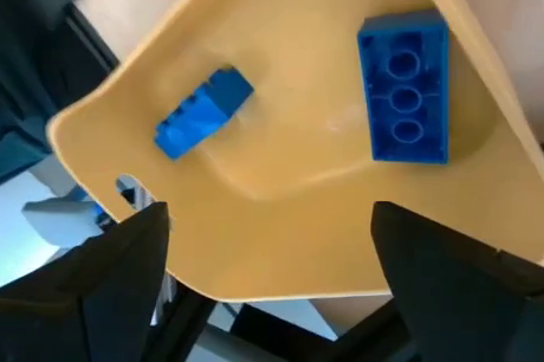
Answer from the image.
The actual length of the blue block at [401, 38] is close to 6.2 cm.
Of the blue block at [401, 38] and the yellow bin, the one with the larger depth is the yellow bin.
